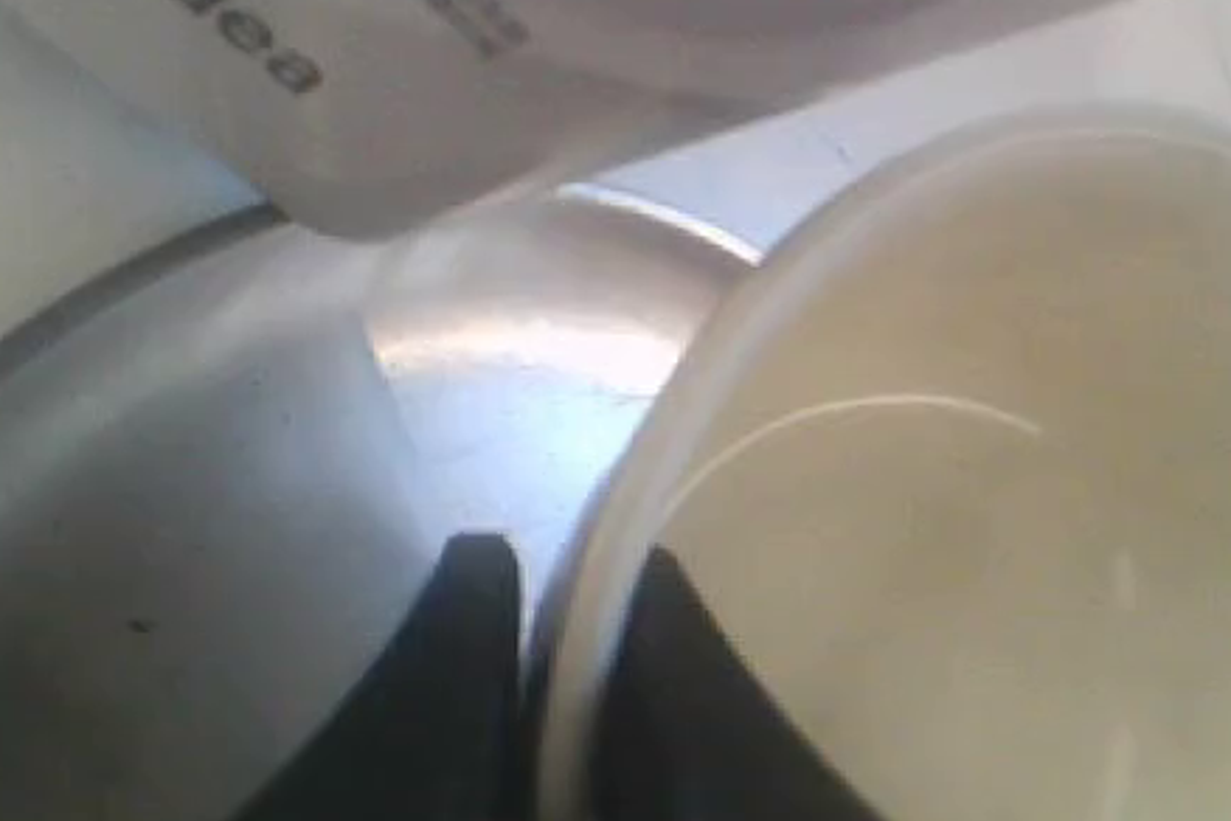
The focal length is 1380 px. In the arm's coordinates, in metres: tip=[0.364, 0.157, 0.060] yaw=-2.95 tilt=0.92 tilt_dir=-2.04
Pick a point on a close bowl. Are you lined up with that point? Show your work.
Close bowl: at (1015, 594)
Where the gripper would land if lowered vertically: (288, 675)
Offset right in the image ≈ 0.068 m
Offset up in the image ≈ 0.011 m
Image right, in the arm's axes = (cos(yaw), sin(yaw)) = (cos(-2.95), sin(-2.95)) = (-0.982, -0.190)
Image up, in the arm's axes = (-sin(yaw), cos(yaw)) = (0.190, -0.982)
Move = offset right × image right + offset up × image up = 0.068 × (-0.982, -0.190) + 0.011 × (0.190, -0.982) = (-0.065, -0.024) m
Goal = tip + move = (0.364, 0.157) + (-0.065, -0.024) = (0.299, 0.133) m
Length of the move = √((-0.065)² + (-0.024)²) = 0.069 m
Lined up (within 0.02 m)? 0.069 ≥ 0.02, so no
